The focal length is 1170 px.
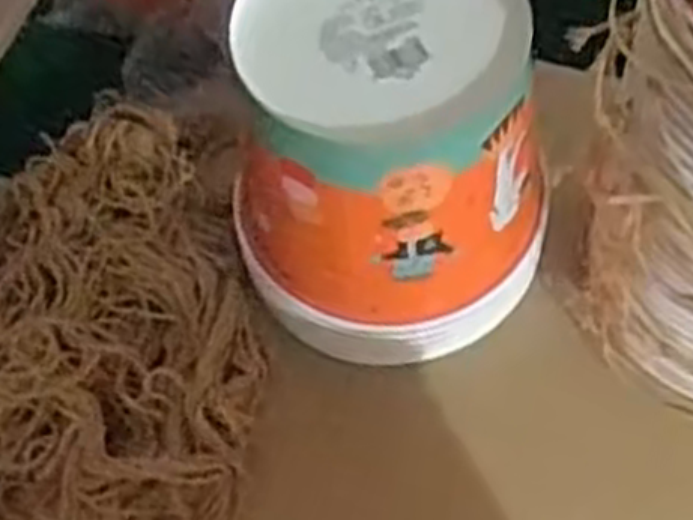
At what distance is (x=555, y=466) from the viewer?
0.614 metres

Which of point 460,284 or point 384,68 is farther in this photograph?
point 460,284

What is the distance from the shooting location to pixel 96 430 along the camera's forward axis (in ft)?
1.868

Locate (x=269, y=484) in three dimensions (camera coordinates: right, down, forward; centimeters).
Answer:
(-3.7, 10.9, 57.2)

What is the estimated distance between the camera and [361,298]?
0.554m

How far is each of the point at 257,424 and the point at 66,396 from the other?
0.093m

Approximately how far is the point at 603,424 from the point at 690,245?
0.516ft

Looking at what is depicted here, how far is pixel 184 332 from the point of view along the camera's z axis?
60.7cm

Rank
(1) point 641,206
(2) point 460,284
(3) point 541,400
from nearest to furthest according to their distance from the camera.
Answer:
1. (1) point 641,206
2. (2) point 460,284
3. (3) point 541,400

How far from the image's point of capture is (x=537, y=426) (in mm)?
618

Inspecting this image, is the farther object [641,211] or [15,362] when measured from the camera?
[15,362]

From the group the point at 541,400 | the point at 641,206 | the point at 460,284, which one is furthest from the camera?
the point at 541,400

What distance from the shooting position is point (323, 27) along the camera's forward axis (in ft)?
1.697

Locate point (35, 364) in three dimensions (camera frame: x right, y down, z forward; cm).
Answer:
(-14.8, 5.0, 56.6)

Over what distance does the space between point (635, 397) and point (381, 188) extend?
0.674 feet

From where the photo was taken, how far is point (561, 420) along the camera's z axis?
618 mm

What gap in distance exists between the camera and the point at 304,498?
1.866 feet

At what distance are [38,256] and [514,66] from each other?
0.886ft

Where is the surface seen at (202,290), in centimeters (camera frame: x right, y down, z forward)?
(-7.5, 1.6, 61.6)

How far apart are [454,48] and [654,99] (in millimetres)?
95

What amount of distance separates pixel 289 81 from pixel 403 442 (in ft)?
0.625

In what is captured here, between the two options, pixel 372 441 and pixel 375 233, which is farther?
pixel 372 441

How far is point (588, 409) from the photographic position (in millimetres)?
615
